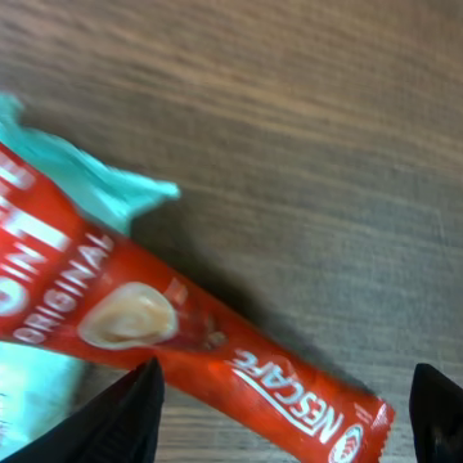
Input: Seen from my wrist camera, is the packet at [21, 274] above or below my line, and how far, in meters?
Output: up: 0.035 m
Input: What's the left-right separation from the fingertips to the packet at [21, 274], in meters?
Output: left: 0.044 m
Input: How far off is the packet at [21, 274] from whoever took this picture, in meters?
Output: 0.069 m
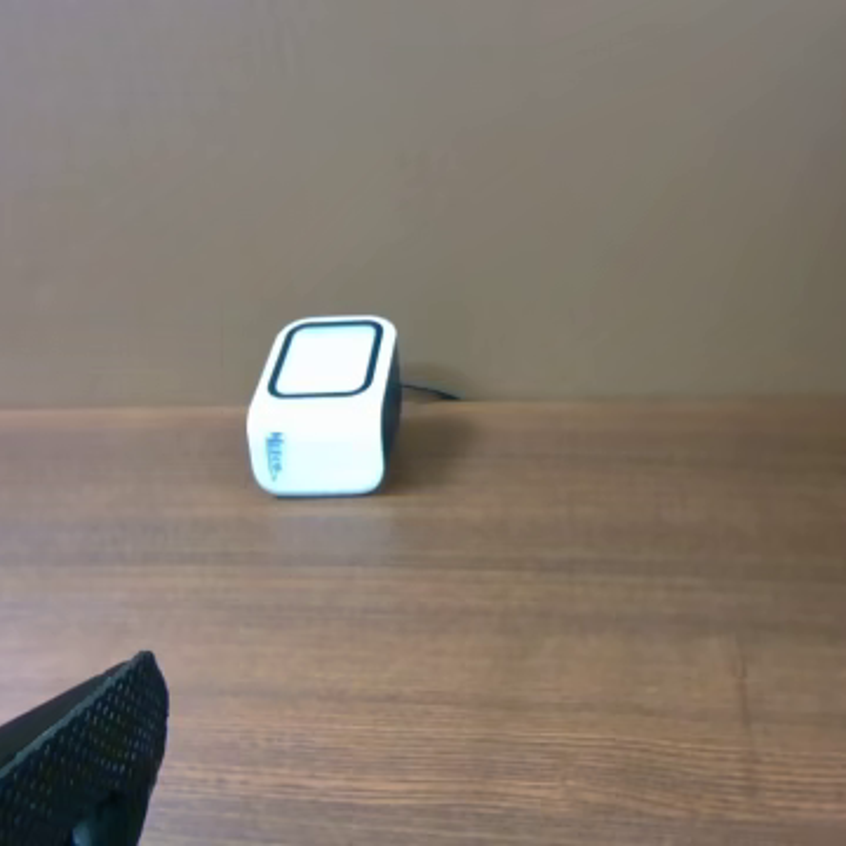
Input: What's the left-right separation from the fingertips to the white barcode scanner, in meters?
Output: left: 0.139 m
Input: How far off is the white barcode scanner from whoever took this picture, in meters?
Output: 0.493 m
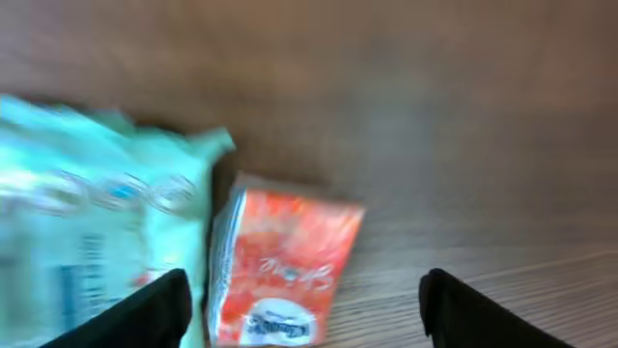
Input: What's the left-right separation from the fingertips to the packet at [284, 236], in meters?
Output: left: 0.009 m
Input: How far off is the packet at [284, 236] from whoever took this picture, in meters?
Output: 0.124 m
